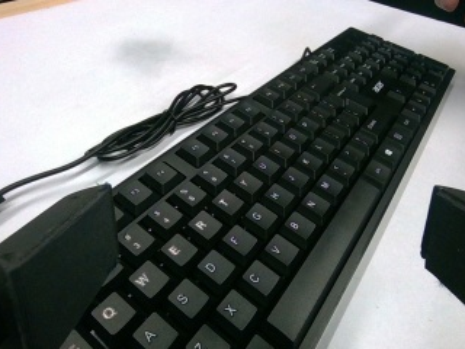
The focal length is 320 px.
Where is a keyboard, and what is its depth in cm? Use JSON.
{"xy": [250, 211], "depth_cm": 17.2}
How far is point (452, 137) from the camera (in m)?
0.278
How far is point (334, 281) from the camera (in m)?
0.158
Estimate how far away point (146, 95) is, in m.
0.269
